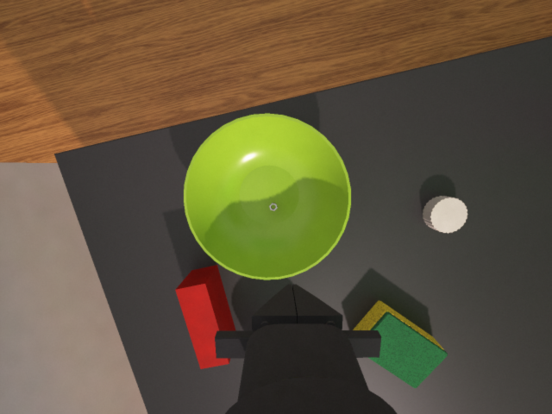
quick check: the bowl at (260, 178) or the spot at (493, 27) closer to cam? Format: JSON
Answer:
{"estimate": "bowl at (260, 178)"}
What distance separates the cap at (445, 214) from the camera (cm)? Format: JSON
Answer:
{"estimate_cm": 31.4}
How far is the block at (205, 312) away from the sponge at (403, 345) (cm)? Format: JSON
Answer:
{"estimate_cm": 26.8}
I'd like the distance from the camera to the spot at (365, 185). Measure in cm. Format: JSON
Answer:
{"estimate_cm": 32.8}
Which of the sponge at (403, 345) and the spot at (179, 26) is the camera farther from? Format: JSON
Answer:
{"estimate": "spot at (179, 26)"}
In terms of distance to the camera, which is greater: the block at (205, 312) or the spot at (313, 274)? Format: JSON
Answer:
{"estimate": "spot at (313, 274)"}
How far does the spot at (523, 310) lie from the point of view of this shot (cm)? Format: JSON
Answer:
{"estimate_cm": 35.3}
